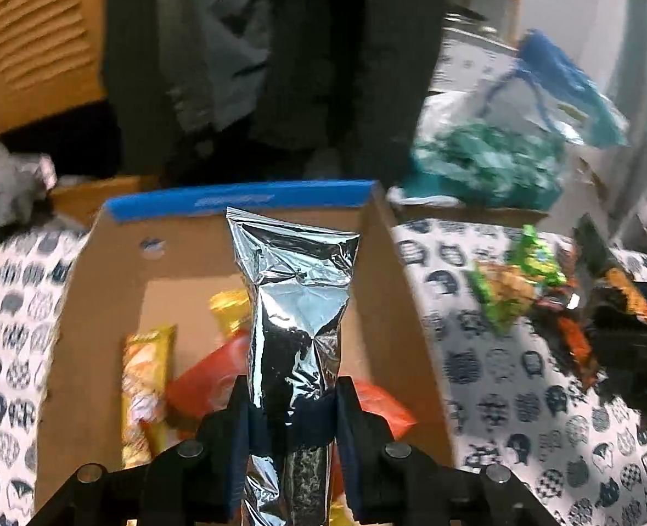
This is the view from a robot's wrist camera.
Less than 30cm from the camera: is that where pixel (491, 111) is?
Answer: no
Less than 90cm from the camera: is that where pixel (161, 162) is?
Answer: yes
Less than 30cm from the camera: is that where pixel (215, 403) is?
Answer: yes
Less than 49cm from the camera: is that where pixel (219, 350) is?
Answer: yes
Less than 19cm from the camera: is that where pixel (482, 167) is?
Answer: no
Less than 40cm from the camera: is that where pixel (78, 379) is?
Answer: yes
